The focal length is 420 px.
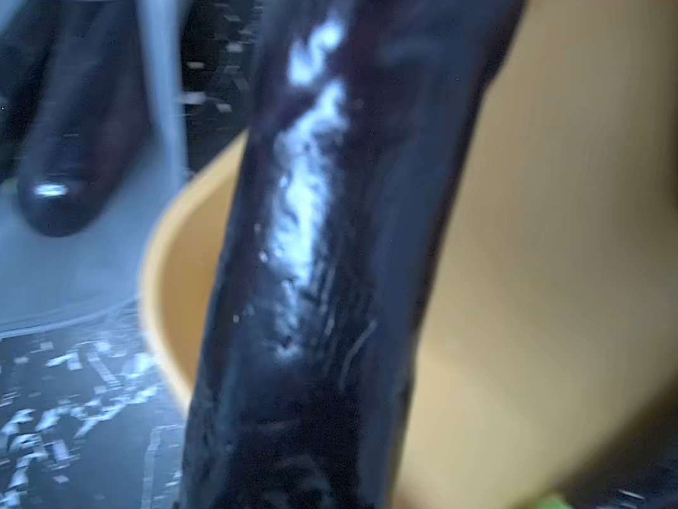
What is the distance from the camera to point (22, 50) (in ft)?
0.67

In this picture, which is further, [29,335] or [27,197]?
[29,335]

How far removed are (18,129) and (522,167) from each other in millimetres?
259

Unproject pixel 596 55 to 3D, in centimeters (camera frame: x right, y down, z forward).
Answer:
(11.8, -8.5, 22.2)

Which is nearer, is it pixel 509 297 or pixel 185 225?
pixel 185 225

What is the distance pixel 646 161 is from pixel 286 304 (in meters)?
0.22

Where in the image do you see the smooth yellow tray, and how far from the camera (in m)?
(516, 297), 0.224 m

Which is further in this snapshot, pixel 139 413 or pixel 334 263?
pixel 139 413

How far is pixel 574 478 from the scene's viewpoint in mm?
220

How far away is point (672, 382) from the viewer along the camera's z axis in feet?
0.72

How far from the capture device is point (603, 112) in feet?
0.73

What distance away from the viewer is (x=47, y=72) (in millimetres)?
206

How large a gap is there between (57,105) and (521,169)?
0.732 ft

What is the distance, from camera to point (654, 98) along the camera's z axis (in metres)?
0.22

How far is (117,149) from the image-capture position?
7.73 inches

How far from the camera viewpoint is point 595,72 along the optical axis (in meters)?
0.22

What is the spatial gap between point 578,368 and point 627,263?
0.170 ft

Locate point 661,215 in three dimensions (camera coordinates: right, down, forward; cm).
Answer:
(14.9, -1.6, 22.2)
